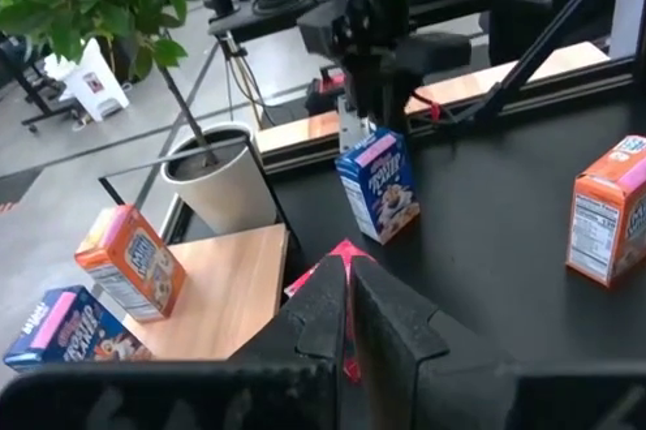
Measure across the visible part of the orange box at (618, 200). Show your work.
Real span ≈ 13.8 cm
Edges: (595, 281), (638, 136)
Span in pixels = √((638 - 595)² + (281 - 136)²) = 151 px
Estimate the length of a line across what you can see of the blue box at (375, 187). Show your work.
Real span ≈ 7.9 cm
Edges: (347, 198), (410, 175)
Span in pixels = √((410 - 347)² + (198 - 175)²) = 67 px
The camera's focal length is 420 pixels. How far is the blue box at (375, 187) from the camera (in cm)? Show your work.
Depth = focal length · real span / span in pixels = 420 · 7.9 / 67 = 49.5 cm
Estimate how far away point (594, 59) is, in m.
0.67
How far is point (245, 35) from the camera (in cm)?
102.3
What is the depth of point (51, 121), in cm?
416.7
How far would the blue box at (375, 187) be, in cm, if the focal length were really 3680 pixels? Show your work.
Depth = focal length · real span / span in pixels = 3680 · 7.9 / 67 = 433.9 cm
